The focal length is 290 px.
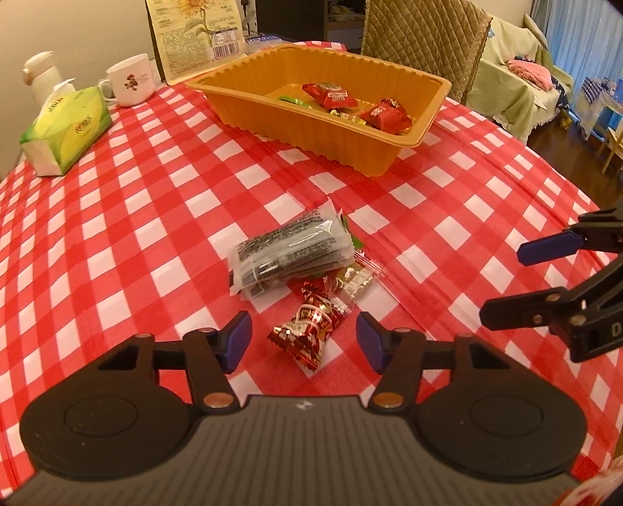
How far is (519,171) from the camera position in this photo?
295mm

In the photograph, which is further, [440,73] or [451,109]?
[440,73]

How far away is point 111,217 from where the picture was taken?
25.3cm

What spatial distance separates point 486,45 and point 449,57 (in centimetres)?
166.8

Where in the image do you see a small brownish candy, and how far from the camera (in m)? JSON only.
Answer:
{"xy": [352, 278], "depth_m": 0.196}

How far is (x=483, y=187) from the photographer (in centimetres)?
27.2

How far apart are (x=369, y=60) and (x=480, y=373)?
1.348 ft

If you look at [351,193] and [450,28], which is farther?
[450,28]

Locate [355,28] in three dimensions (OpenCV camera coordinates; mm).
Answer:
(617, -2593, 2711)

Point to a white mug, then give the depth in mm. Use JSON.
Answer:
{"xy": [131, 80], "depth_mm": 380}

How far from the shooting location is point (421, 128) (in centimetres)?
22.1

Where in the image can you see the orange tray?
[273, 113]

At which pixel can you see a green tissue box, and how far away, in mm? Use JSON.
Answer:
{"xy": [66, 130], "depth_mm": 287}

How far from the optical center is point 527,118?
4.188ft

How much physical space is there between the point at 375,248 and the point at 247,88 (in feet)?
0.971

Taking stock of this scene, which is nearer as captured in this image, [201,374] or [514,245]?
[201,374]

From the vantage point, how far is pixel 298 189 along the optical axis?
26.1 centimetres

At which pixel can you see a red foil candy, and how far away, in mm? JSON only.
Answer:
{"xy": [308, 331], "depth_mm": 165}

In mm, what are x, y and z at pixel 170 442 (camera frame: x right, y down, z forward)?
(-26, 39, 43)

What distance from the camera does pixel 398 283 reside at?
0.664ft

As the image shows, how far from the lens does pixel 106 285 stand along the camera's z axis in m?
0.205

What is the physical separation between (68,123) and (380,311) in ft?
1.513

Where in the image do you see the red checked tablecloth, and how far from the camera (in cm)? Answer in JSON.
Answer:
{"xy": [117, 218], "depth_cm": 25.1}
